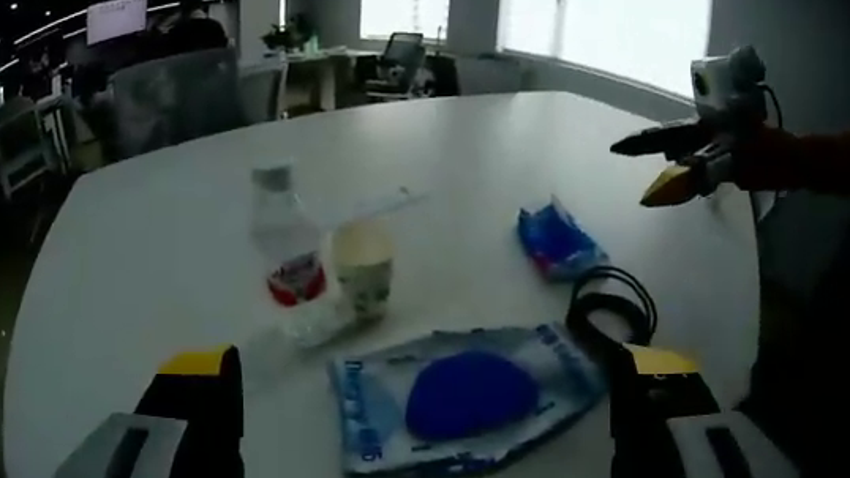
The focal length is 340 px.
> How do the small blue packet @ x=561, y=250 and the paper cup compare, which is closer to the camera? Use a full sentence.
Between the small blue packet @ x=561, y=250 and the paper cup, the lens is nearest to the paper cup.
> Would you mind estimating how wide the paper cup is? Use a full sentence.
Edge to edge, the paper cup spans 1.9 inches.
